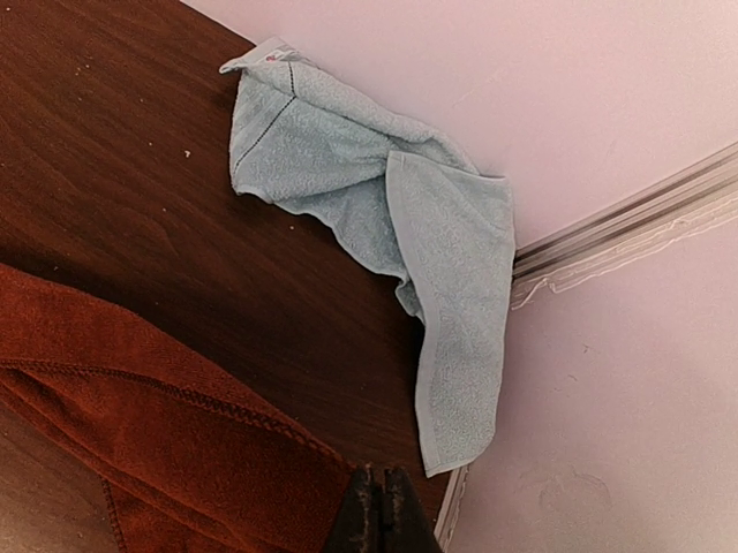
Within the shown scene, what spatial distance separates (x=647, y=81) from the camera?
0.25 m

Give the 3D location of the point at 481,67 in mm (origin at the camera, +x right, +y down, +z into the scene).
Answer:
(96, -186, 309)

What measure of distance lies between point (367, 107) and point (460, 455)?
32.3 centimetres

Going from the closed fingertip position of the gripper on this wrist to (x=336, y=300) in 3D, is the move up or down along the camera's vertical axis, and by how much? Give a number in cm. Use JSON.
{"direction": "up", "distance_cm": 3.4}

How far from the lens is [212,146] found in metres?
0.29

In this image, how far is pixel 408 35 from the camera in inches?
12.04

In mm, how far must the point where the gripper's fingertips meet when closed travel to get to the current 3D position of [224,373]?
137

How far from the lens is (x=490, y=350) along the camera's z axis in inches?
14.42

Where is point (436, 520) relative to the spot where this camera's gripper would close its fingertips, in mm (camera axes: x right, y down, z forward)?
(52, 159, 198)

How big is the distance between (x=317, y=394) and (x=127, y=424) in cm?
13.8

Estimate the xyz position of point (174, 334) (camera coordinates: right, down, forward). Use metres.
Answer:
(-0.133, 0.040, 0.235)

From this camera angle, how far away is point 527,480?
31.3cm

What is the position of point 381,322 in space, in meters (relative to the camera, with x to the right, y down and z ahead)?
(0.005, 0.040, 0.328)

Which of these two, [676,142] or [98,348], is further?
[676,142]

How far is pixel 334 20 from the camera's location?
31.2 cm

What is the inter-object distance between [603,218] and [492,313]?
0.550ft

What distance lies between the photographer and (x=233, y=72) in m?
0.33

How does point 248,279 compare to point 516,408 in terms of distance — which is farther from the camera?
point 516,408

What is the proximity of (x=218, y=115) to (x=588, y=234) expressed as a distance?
39.7cm

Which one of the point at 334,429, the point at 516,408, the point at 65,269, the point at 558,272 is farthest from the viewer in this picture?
the point at 558,272

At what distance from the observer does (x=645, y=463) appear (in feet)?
0.76

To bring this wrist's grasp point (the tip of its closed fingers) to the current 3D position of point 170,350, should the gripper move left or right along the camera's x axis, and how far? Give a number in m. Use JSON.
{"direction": "left", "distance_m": 0.114}

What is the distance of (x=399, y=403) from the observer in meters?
0.31

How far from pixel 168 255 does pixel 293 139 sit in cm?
15.0

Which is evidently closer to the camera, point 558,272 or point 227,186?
point 227,186

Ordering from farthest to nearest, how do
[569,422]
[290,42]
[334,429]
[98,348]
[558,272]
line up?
[558,272] > [290,42] > [569,422] > [334,429] > [98,348]

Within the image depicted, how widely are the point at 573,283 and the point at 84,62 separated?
1.799ft
